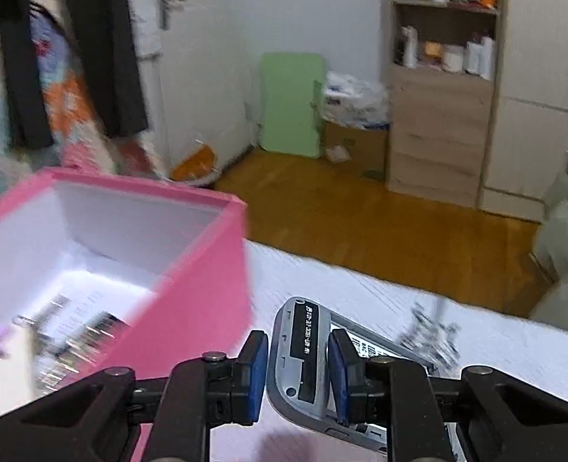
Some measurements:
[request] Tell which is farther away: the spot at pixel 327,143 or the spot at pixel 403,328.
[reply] spot at pixel 327,143
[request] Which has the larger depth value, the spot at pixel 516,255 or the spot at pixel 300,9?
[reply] spot at pixel 300,9
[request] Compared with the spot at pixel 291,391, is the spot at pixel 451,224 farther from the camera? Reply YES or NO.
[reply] YES
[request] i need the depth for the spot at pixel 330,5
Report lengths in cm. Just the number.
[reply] 202
